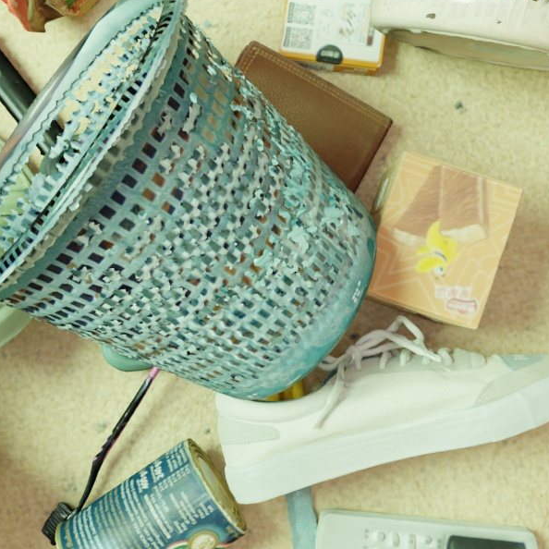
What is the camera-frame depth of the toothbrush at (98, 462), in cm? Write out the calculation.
Edge pixels: (158, 371), (45, 535)
Physical span across the view ≈ 14.2 cm
Apparent span = √((158 - 45)² + (535 - 371)²) = 199 px
Focal length ≈ 850 px
Distance = focal length · physical span / apparent span = 850 · 14.2 / 199 = 60.7 cm
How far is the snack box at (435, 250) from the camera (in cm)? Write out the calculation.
Edge pixels: (457, 167), (410, 311)
Physical span across the view ≈ 10.2 cm
Apparent span = √((457 - 410)² + (311 - 167)²) = 151 px
Distance = focal length · physical span / apparent span = 850 · 10.2 / 151 = 57.4 cm
